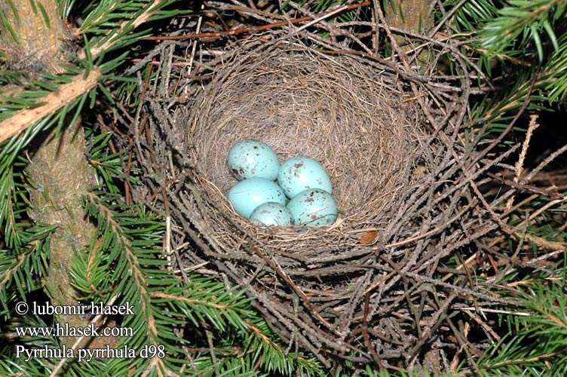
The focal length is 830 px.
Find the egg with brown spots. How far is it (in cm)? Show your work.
Position in the image: (314, 208)
Endpoints: (287, 207), (337, 209)
Span in pixels = sqrt((337 - 287)**2 + (209 - 207)**2) = 50 px
Actual span ~ 1.7 cm
Depth = focal length * actual span / span in pixels = 830 * 1.7 / 50 = 28.2 cm
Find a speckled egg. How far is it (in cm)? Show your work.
Position in the image: (254, 194)
Endpoints: (228, 200), (283, 190)
Span in pixels = sqrt((283 - 228)**2 + (200 - 190)**2) = 56 px
Actual span ~ 2.0 cm
Depth = focal length * actual span / span in pixels = 830 * 2.0 / 56 = 29.6 cm
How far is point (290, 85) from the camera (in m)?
0.299
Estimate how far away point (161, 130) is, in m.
0.244
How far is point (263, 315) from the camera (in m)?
0.225
